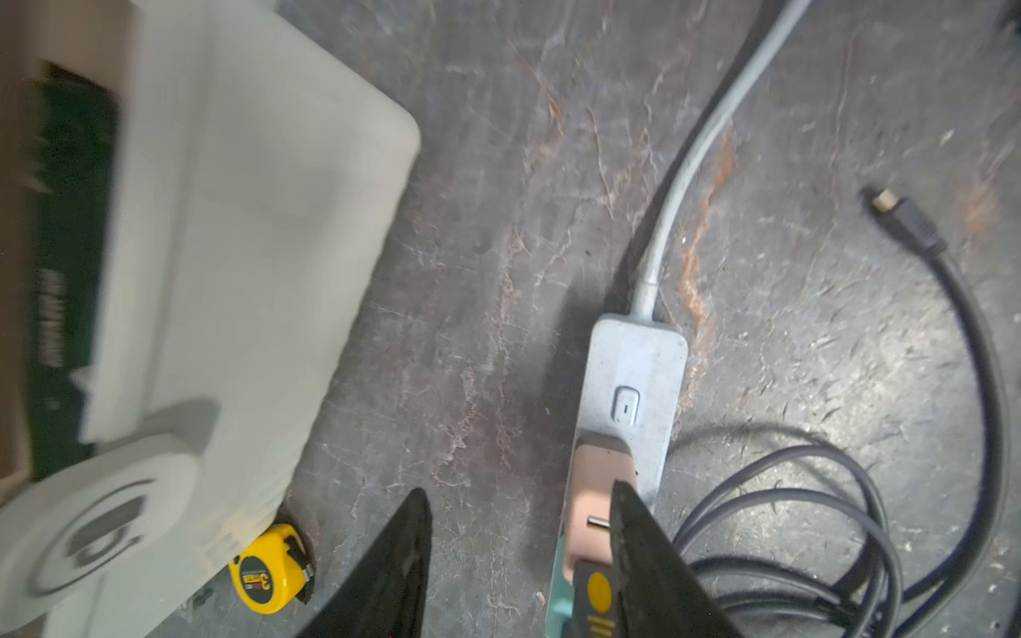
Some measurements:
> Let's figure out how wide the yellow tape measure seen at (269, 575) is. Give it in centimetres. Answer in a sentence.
I'd say 6.4 centimeters.
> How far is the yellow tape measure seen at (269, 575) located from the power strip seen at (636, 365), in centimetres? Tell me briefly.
Somewhere around 30.2 centimeters.
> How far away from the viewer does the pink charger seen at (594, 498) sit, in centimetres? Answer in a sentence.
The depth is 13.8 centimeters.
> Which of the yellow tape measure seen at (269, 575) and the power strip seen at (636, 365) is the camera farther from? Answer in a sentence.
It would be the yellow tape measure.
